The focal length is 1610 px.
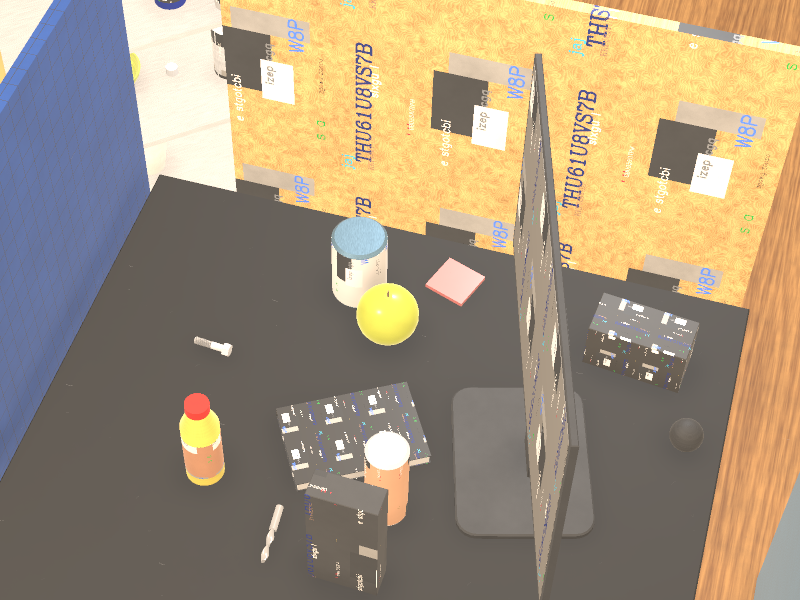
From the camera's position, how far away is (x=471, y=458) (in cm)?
200.3

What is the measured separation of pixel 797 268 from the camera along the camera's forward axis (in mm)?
3126

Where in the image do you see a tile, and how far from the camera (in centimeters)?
(455, 282), 218.5 centimeters

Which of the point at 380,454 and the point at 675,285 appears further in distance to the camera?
the point at 675,285

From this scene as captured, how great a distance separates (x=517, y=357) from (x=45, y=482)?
625 millimetres

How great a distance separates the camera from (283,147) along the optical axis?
2642 mm

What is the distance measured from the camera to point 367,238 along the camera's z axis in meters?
2.093

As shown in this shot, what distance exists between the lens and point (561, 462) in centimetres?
156.4

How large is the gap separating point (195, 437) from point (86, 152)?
0.428 meters

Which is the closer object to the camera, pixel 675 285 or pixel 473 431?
pixel 473 431

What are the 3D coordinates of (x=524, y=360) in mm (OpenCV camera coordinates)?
(149, 73, 1928)

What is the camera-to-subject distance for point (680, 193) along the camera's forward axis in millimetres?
2467

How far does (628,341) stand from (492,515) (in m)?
0.290

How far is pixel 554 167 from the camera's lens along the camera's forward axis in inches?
98.46

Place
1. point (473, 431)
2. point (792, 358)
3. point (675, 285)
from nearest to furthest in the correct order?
point (473, 431) → point (675, 285) → point (792, 358)

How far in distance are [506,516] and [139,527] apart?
0.445 m

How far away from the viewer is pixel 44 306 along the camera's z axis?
2.059 meters

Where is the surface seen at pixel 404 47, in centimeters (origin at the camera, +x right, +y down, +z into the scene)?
(0.7, -37.7, 239.6)
